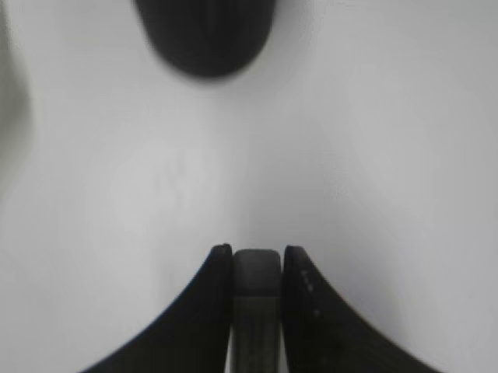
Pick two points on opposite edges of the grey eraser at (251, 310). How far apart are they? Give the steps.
Actual span ≈ 1.3 cm
Edge pixels: (234, 310), (280, 311)
Apparent span = sqrt((280 - 234)^2 + (311 - 310)^2) = 46 px
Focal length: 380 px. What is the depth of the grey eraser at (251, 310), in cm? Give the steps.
Depth = focal length * actual span / apparent span = 380 * 1.3 / 46 = 10.7 cm
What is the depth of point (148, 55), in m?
0.22
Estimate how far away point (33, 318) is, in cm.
20.6
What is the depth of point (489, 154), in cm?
22.7
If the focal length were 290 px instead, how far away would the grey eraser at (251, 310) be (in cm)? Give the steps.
Depth = focal length * actual span / apparent span = 290 * 1.3 / 46 = 8.2 cm
